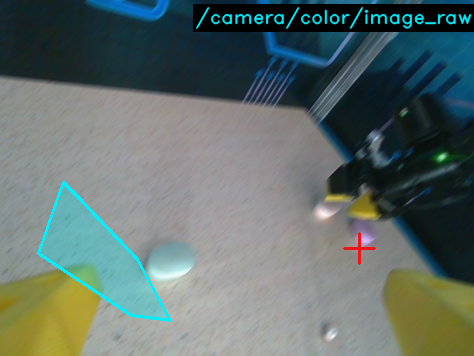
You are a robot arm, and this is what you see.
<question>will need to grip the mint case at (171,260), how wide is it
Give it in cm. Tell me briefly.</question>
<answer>Just about 5.9 cm.</answer>
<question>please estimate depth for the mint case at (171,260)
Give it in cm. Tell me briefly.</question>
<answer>35.0 cm, roughly.</answer>
